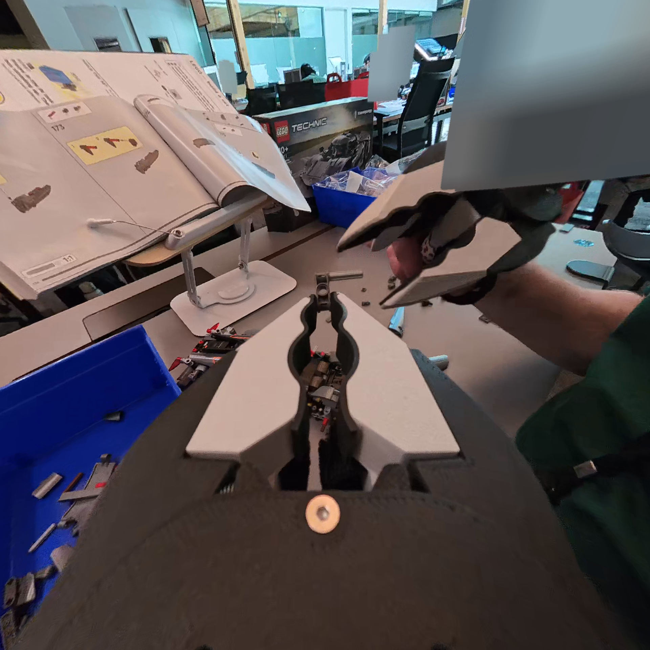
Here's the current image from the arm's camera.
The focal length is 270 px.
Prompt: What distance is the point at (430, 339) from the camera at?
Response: 433 mm

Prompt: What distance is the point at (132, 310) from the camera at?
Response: 554 mm

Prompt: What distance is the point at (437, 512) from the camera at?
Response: 49 mm

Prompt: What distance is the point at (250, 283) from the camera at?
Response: 576 mm

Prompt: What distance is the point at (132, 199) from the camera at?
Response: 355 mm

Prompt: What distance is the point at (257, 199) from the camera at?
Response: 475 mm

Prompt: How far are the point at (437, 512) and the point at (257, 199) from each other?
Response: 513 mm

